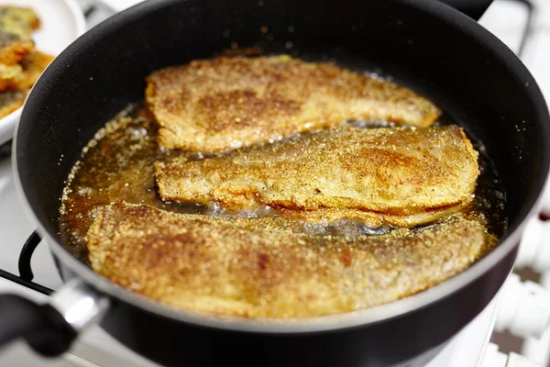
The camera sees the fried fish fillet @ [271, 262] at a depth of 404 millimetres.
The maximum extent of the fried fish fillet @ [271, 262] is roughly 190 millimetres.
